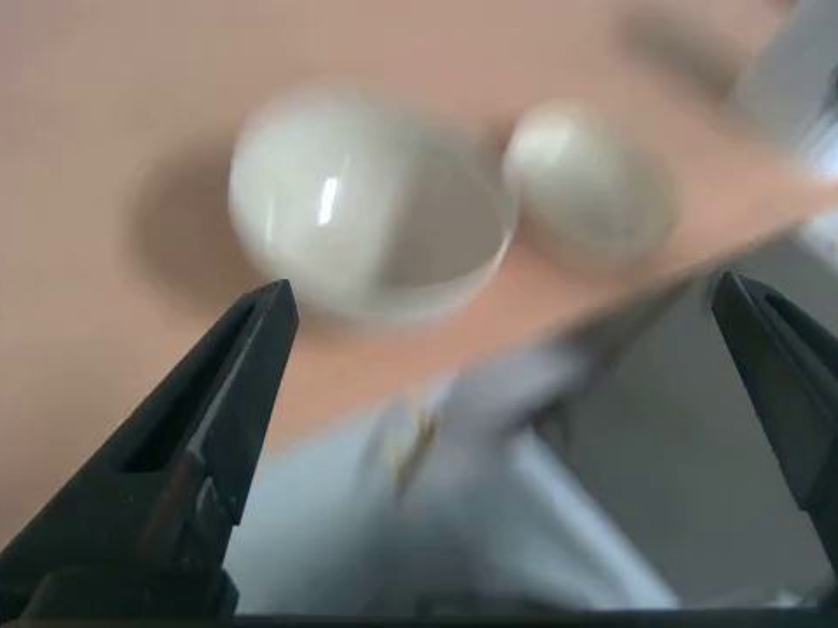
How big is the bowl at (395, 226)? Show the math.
Physical size ≈ 13.2 cm
Opposite edges: (235, 158), (495, 269)
Apparent size = √((495 - 235)² + (269 - 158)²) = 283 px
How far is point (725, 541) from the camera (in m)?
0.811
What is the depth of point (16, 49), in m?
0.344
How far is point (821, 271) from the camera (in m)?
0.539
